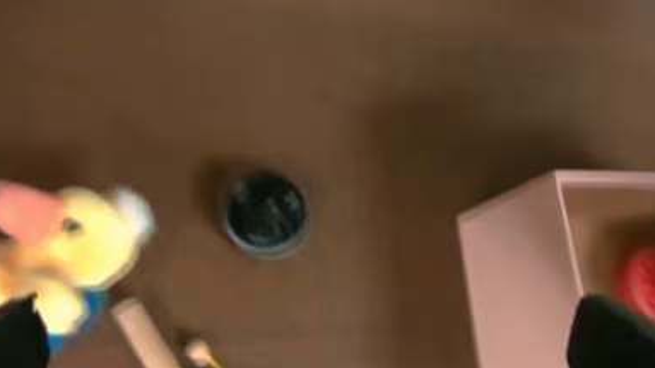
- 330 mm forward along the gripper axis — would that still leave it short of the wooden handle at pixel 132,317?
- No
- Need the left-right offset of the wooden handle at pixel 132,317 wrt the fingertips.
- 3.9 in left
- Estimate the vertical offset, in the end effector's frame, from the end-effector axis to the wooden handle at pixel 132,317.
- 6.0 in down
